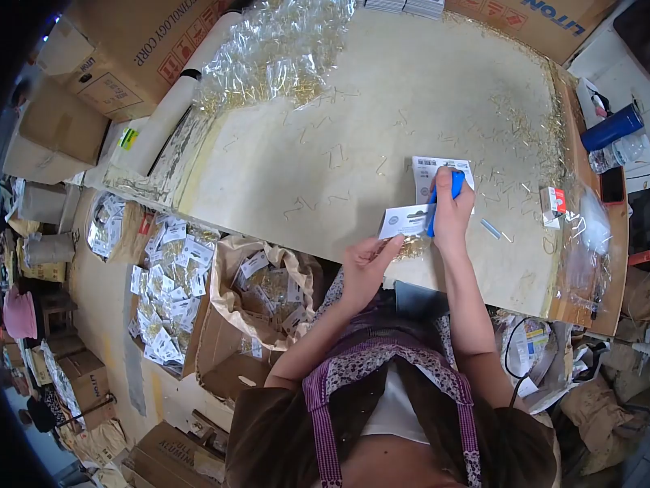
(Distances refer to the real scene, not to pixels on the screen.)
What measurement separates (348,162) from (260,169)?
0.162 m

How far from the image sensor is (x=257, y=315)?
30.17 inches

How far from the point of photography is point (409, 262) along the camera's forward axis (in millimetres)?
381

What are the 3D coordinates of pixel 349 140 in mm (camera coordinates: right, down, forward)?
(40, -186, 419)

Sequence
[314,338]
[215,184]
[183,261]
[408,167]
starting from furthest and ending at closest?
[183,261]
[215,184]
[408,167]
[314,338]

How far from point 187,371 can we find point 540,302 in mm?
1054

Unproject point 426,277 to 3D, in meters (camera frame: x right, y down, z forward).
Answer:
(0.165, 0.055, 0.382)

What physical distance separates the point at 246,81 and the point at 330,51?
0.184 meters

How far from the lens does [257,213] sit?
429 mm

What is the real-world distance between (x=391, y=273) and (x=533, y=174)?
14.66 inches

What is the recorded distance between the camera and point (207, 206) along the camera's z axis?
0.447 meters

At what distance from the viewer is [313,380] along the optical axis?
0.977ft

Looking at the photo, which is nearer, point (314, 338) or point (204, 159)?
point (314, 338)

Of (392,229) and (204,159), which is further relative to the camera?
(204,159)

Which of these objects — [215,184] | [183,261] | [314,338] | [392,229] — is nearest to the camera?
[392,229]

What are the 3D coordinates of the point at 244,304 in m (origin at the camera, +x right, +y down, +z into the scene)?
(-0.281, 0.203, 0.807)

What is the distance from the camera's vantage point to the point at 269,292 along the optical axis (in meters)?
0.775

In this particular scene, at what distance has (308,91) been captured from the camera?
1.402 feet

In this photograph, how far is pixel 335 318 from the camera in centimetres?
34.4

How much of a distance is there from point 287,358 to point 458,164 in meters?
0.426

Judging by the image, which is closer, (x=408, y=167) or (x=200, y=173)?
(x=408, y=167)

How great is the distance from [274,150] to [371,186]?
0.192 metres

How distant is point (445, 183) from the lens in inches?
9.93
